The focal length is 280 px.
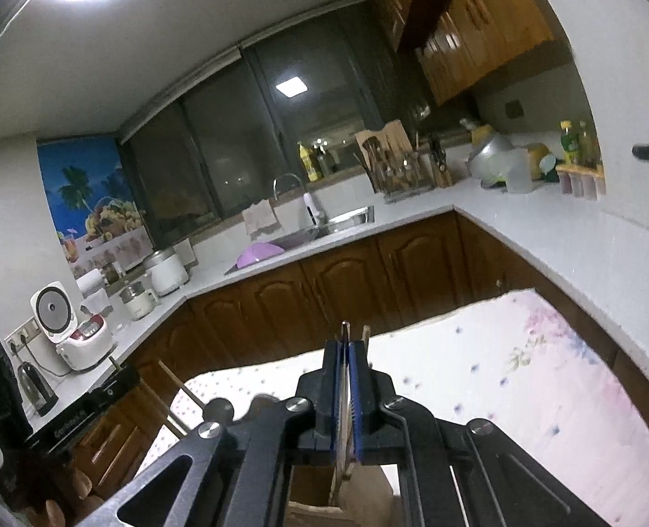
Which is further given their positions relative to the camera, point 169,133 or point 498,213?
point 169,133

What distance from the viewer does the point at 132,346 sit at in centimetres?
99.6

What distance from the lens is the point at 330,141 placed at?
171.9 centimetres

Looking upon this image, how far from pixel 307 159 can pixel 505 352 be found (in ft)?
4.997

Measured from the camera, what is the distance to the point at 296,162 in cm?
179.7

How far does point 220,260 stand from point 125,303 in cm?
77.1

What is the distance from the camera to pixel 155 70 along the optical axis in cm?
134.1

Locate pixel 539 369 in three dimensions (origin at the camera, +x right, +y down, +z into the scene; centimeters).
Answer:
(28.8, 14.1, 28.0)

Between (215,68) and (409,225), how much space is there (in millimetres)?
1772

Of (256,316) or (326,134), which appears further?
(326,134)

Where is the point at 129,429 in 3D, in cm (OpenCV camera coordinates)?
(-81.8, 66.3, 80.4)

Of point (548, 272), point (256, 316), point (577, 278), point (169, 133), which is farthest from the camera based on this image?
point (169, 133)

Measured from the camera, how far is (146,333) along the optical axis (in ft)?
3.602

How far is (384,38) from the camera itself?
1.411 m

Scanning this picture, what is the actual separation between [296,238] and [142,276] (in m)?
1.041

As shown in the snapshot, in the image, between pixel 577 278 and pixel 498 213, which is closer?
pixel 577 278

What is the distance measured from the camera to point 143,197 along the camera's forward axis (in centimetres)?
203.3

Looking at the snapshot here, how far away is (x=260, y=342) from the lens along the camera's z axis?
4.792ft

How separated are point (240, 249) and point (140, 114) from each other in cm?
151.9

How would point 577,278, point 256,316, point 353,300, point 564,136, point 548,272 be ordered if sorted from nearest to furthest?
1. point 577,278
2. point 548,272
3. point 564,136
4. point 353,300
5. point 256,316

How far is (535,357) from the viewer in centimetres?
30.3

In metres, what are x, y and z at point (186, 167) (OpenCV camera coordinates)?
(-1.080, -0.749, 1.931)

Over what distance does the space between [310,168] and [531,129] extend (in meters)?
1.252
